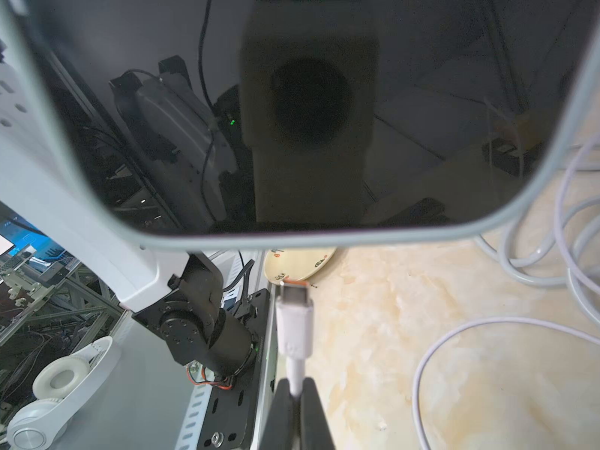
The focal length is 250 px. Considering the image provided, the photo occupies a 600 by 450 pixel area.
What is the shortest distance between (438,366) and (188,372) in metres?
0.310

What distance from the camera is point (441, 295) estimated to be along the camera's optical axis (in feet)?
0.778

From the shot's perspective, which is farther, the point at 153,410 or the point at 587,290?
the point at 153,410

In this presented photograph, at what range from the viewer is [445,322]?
0.218 metres

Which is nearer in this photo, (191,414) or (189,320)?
(189,320)

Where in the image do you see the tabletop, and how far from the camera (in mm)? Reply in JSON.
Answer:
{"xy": [389, 350], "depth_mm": 228}

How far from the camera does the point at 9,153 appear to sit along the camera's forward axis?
0.521 ft

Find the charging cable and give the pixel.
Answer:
[294, 327]

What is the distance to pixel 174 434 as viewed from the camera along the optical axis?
298 millimetres

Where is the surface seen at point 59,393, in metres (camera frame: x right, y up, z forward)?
(-0.493, -0.322, 0.496)

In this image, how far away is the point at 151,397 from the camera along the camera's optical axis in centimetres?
37.4

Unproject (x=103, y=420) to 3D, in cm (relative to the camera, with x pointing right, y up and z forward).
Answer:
(-32.8, -30.5, 40.3)

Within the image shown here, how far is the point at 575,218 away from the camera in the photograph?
0.714 feet

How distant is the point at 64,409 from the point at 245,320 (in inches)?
15.30

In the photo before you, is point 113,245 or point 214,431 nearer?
point 113,245

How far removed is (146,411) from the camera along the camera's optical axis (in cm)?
35.9

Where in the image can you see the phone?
(409, 77)

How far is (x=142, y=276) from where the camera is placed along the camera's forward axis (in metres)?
0.215

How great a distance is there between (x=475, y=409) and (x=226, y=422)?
0.773 feet

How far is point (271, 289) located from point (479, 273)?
0.259 m
